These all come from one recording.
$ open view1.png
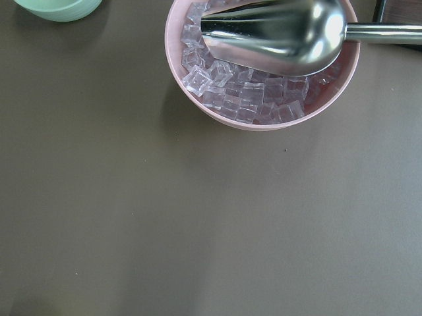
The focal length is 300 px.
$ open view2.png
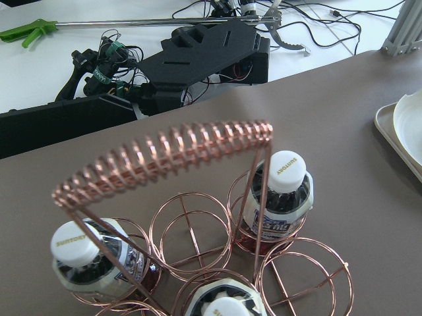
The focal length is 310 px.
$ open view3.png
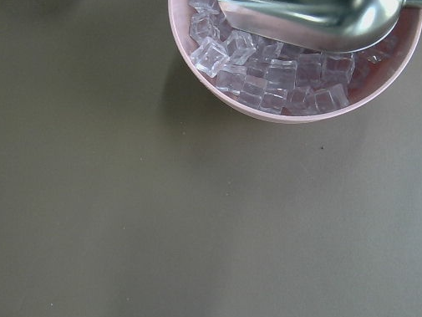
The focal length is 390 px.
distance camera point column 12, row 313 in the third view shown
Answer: Approximately 36.6 cm.
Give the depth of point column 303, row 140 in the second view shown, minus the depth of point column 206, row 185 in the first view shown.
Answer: 12.6 cm.
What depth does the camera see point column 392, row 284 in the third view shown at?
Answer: Approximately 35.2 cm.
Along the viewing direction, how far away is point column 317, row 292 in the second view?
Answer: Approximately 38.6 cm.
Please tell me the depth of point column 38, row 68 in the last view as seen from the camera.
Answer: Approximately 40.4 cm.
